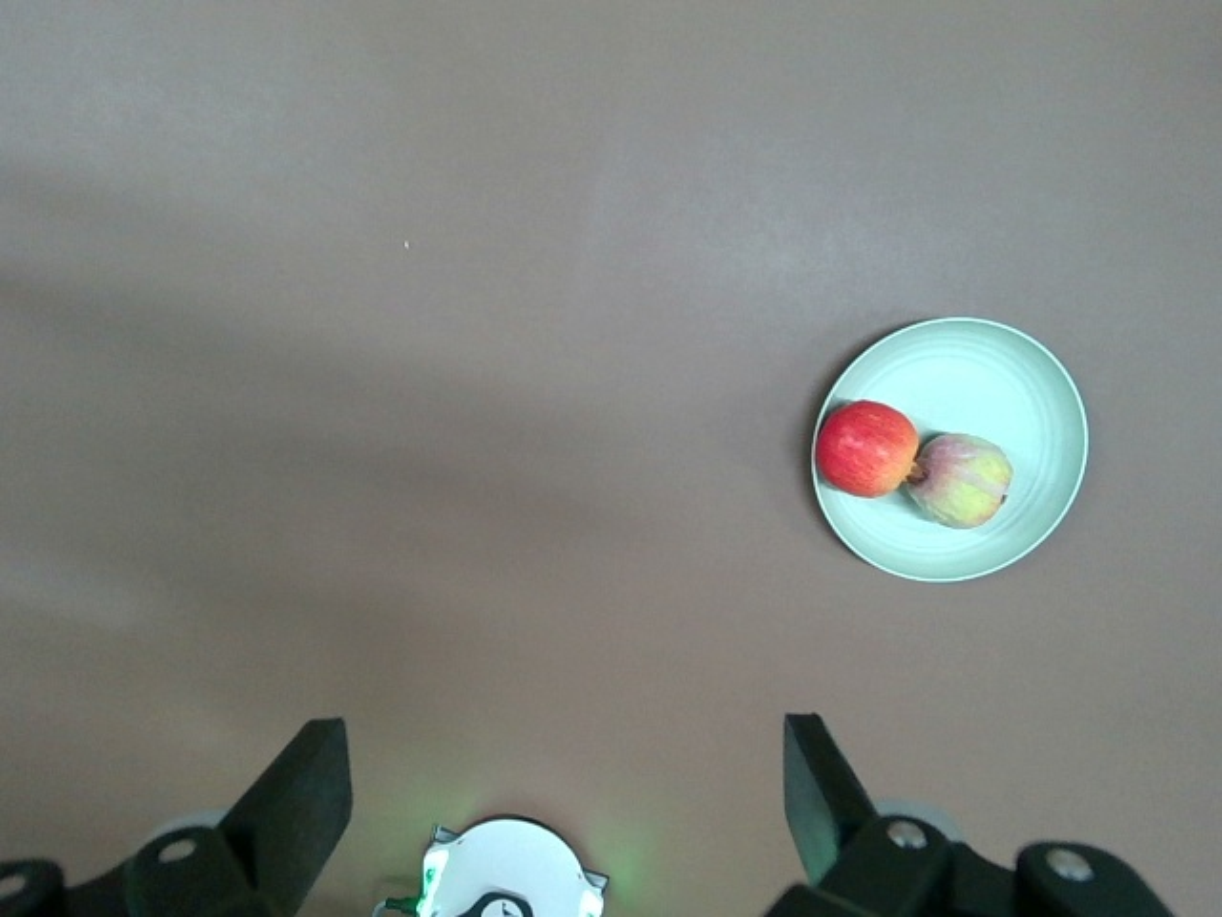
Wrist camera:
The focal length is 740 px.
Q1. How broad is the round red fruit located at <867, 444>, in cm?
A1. 7.5 cm

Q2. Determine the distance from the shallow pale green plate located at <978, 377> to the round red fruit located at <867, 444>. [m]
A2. 0.134 m

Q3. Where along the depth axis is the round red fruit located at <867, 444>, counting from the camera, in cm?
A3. 57.3 cm

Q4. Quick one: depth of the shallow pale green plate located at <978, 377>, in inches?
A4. 24.5 in

